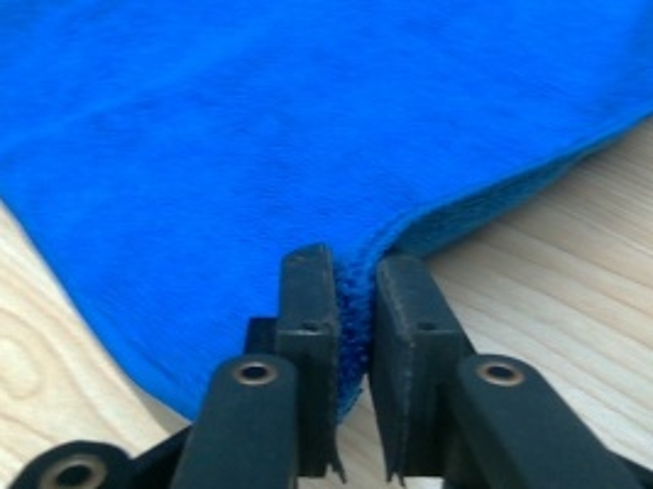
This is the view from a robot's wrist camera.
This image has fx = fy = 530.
| farther from camera (the spot at column 443, row 333 vs the spot at column 231, row 35) | spot at column 231, row 35 |
| estimated depth of the spot at column 64, row 331 (cm) | 15.1 |
| depth of the spot at column 404, row 350 (cm) | 7.5 |
| depth at the spot at column 138, row 182 (cm) | 17.5 |
| camera-to-spot at column 651, row 172 distance (cm) | 15.9 |
| camera-to-spot at column 218, row 140 distance (cm) | 18.1 |
